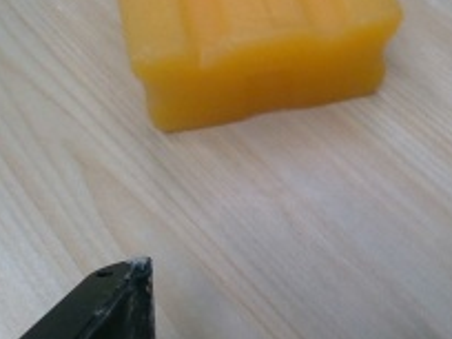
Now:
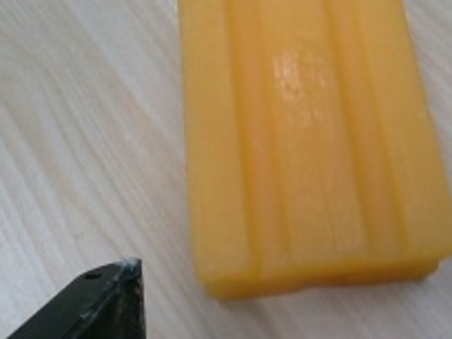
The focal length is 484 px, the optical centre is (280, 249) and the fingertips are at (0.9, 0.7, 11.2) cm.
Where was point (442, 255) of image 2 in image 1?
[383, 33]
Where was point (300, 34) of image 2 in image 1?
out of view
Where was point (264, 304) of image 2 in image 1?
[216, 135]
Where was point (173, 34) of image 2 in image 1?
out of view
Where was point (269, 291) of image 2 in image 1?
[216, 104]
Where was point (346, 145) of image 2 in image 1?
out of view
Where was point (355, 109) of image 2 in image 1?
out of view
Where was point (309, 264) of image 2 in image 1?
[249, 44]
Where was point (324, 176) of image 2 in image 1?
out of view
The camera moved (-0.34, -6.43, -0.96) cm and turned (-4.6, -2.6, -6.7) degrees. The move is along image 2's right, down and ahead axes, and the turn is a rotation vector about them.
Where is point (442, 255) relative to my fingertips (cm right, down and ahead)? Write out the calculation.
In image 1: (383, 33)
Lens distortion: small
Corrected for the turn = (383, 33) rotated by (4.6, 2.6, 6.7) degrees = (439, -3)
Parallax in y = -3 - 255 = -258 px
Pixels from centre = -3 - 249 = -252 px
Depth = (focal length * move down - pixels from centre * move ahead) / parallax = (484 * (-6.43) - (-252) * (-0.96)) / (-258) = (-3112.12 - 241.92) / (-258) = -3354.04 / (-258) = 13.0 cm
Right of the camera = (x - centre x) * depth / focal length = (442 - 280) * 13.0 / 484 = 4.4 cm
Down from the camera = (y - centre y) * depth / focal length = (255 - 249) * 13.0 / 484 = 0.2 cm
From the fingertips = (right, down, depth) - fingertips = (4.4, 0.2, 13.0) - (0.9, 0.7, 11.2) = (3.5, -0.5, 1.8) cm
If I closed now, would that point be between the fingertips? no
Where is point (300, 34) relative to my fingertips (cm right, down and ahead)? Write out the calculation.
In image 1: out of view, so can't triangulate
Depth by eye ~ 14.6 cm
Right of the camera = (x - centre x) * depth / focal length = (300 - 280) * 14.6 / 484 = 0.6 cm
Down from the camera = (y - centre y) * depth / focal length = (34 - 249) * 14.6 / 484 = -6.5 cm
From the fingertips = (right, down, depth) - fingertips = (0.6, -6.5, 14.6) - (0.9, 0.7, 11.2) = (-0.3, -7.2, 3.4) cm
If I closed now, would that point be between the fingertips? no
